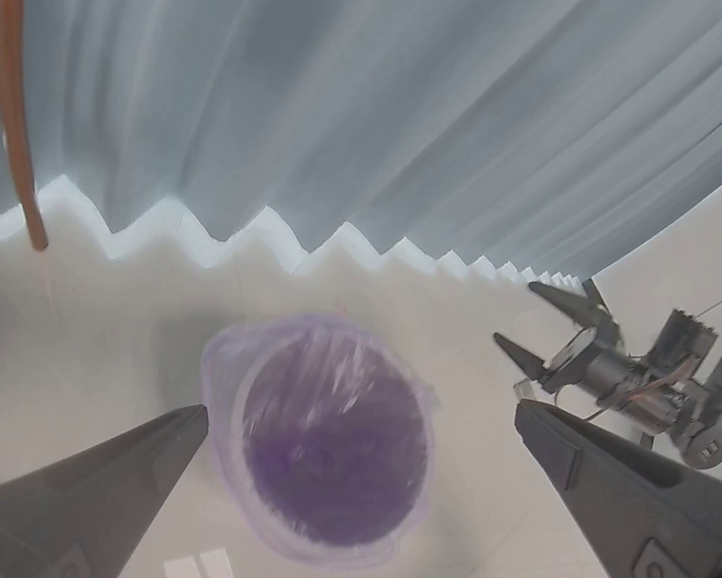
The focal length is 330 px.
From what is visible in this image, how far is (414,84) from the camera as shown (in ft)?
1.36

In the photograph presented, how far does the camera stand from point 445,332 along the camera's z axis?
89.6cm

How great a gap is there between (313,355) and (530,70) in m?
0.57

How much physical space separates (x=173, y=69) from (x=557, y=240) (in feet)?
4.13

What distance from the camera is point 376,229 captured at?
2.595ft

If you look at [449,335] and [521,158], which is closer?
[521,158]

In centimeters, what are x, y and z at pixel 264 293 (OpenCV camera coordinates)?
(-18.1, 1.0, 61.3)

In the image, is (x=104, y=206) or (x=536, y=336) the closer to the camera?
(x=104, y=206)

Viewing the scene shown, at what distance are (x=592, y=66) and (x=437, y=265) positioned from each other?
27.70 inches

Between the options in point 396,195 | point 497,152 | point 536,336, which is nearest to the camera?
point 497,152

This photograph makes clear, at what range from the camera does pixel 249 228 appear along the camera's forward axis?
657 millimetres

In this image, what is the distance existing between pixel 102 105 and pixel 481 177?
28.02 inches

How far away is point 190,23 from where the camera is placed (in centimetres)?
24.4

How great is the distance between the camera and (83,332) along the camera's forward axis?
38.5 centimetres

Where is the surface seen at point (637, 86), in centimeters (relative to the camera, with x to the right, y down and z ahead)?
(58.8, -40.1, 48.6)

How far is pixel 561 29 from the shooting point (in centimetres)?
38.4

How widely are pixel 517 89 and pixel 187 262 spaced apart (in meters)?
0.66

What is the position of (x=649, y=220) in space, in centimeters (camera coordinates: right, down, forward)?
(135.1, -27.9, 122.7)

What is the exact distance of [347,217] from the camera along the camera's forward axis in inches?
23.78

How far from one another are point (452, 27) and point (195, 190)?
0.47m

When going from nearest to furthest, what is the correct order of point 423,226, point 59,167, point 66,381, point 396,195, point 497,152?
1. point 66,381
2. point 59,167
3. point 497,152
4. point 396,195
5. point 423,226

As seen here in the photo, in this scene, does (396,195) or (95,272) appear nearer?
(95,272)

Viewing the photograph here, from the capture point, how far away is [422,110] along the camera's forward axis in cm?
43.2
